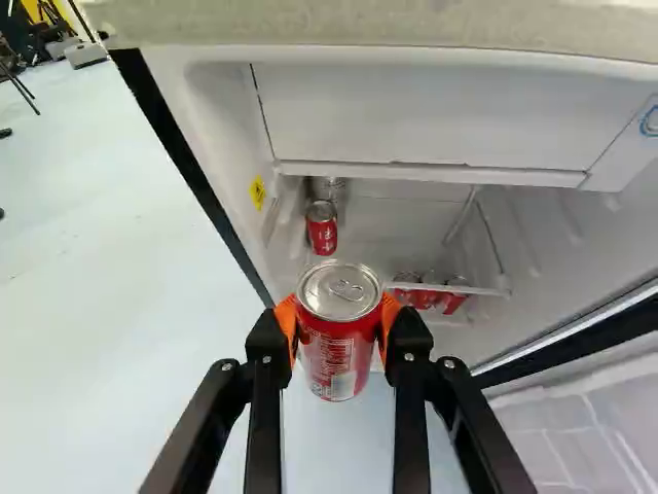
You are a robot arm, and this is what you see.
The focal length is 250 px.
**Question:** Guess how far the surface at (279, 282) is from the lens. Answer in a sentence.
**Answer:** Relative to the camera, the surface at (279, 282) sits at a depth of 33.4 centimeters.

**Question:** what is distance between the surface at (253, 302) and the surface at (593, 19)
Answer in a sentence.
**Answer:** The 3D distance between the surface at (253, 302) and the surface at (593, 19) comes to 92.7 centimeters.

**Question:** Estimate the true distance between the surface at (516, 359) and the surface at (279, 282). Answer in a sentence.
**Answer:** The distance from the surface at (516, 359) to the surface at (279, 282) is 43.2 centimeters.

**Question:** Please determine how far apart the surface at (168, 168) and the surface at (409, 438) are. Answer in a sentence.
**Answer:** The segment joining the surface at (168, 168) and the surface at (409, 438) has a length of 170.1 centimeters.

